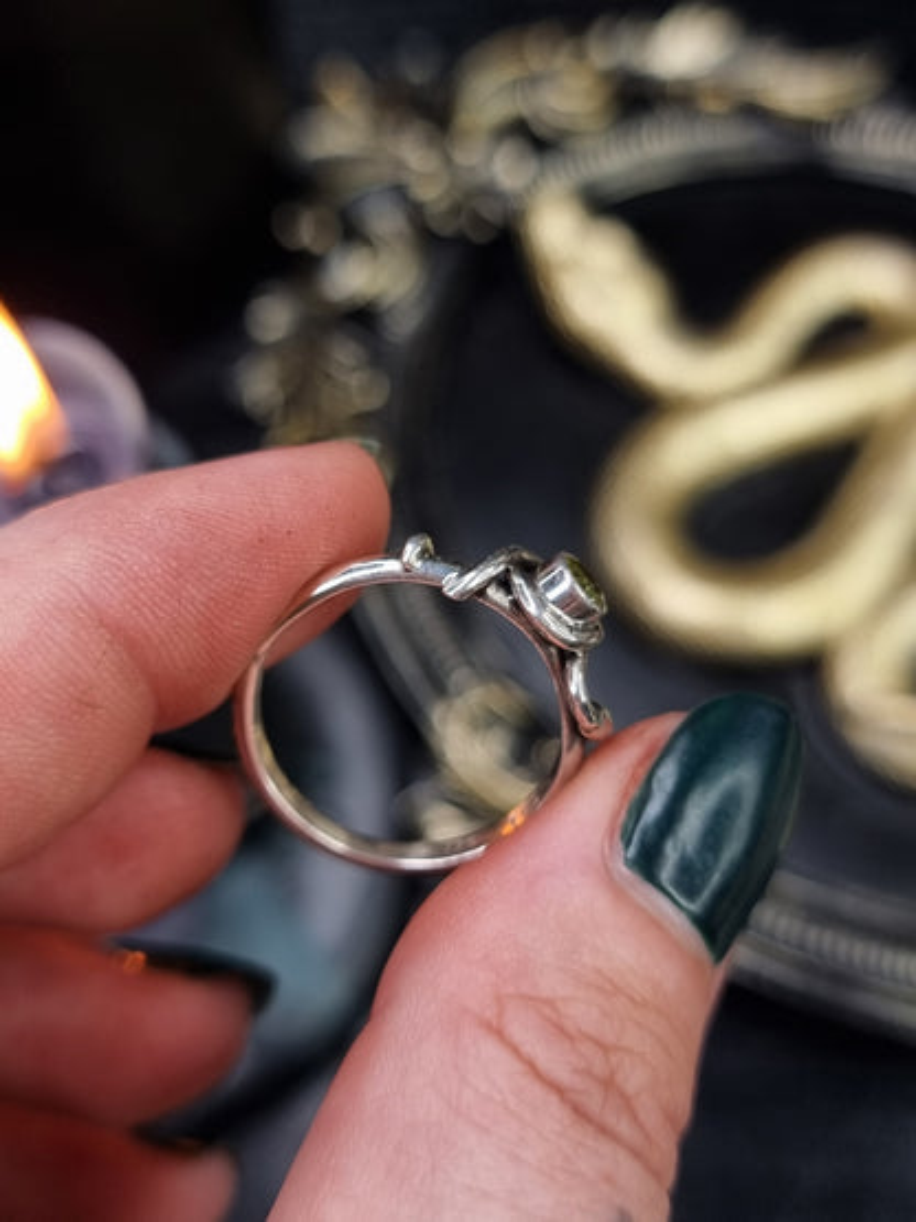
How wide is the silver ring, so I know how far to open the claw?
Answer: 2.2 centimeters
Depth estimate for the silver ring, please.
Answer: 11.8 centimeters
